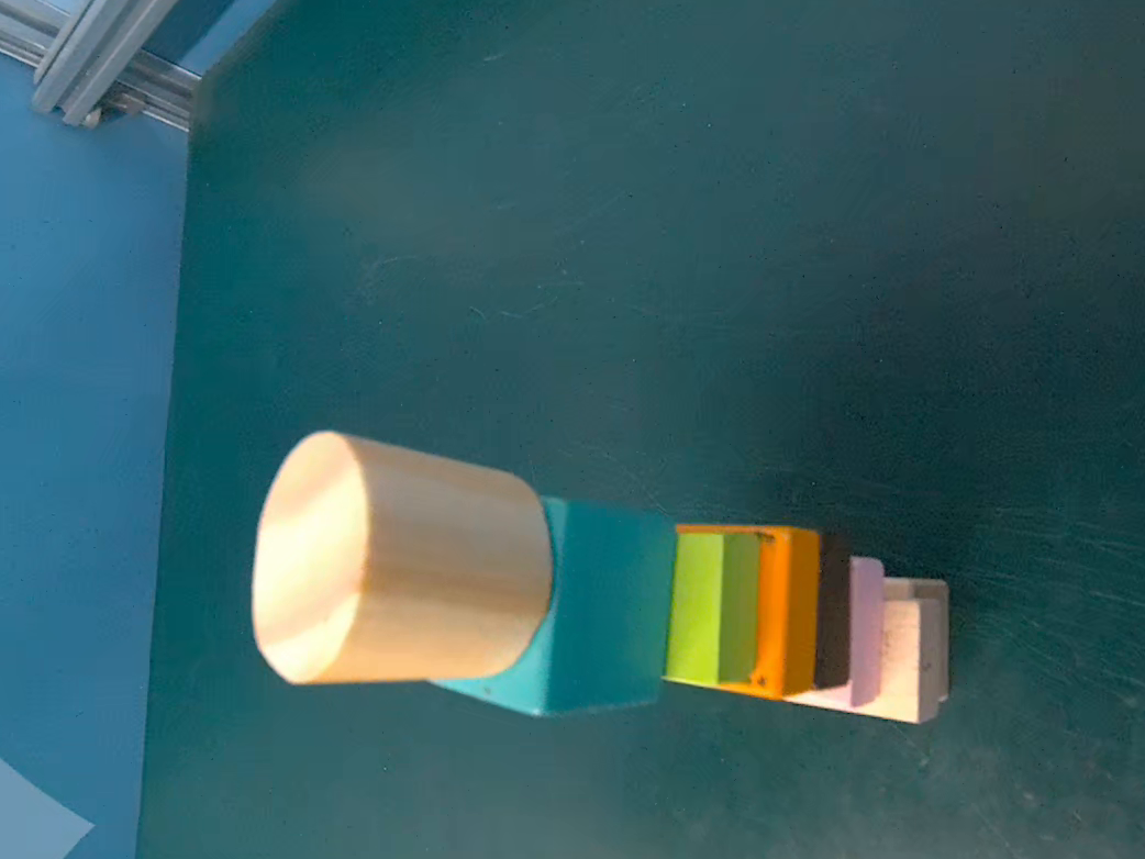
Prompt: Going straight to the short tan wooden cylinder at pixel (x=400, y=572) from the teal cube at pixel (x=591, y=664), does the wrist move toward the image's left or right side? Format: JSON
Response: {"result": "left"}

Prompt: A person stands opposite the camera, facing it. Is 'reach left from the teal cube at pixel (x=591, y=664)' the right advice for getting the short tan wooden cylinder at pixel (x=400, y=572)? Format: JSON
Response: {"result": "no"}

